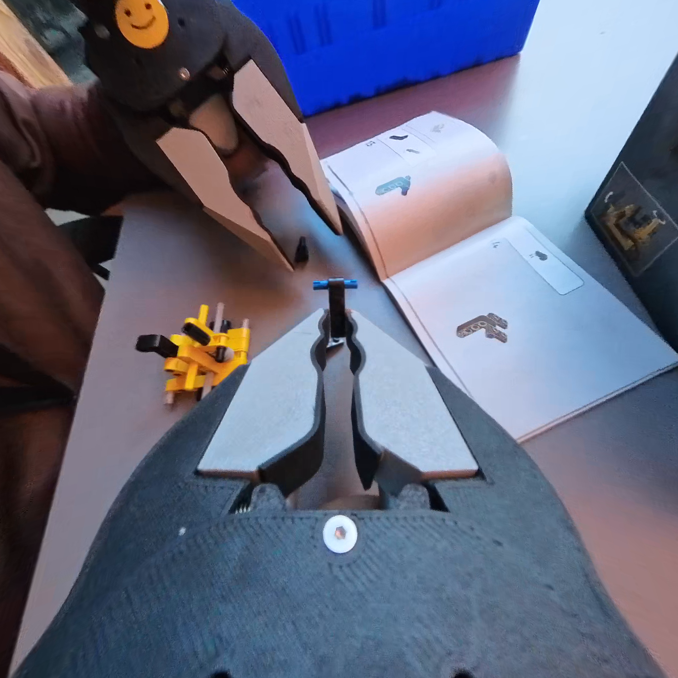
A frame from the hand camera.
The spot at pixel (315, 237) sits 23 centimeters from the camera.
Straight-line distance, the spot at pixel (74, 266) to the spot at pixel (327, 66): 30 centimeters.
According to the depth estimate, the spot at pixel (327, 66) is 27 centimeters from the camera.
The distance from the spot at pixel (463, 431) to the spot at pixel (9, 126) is 41 centimeters.
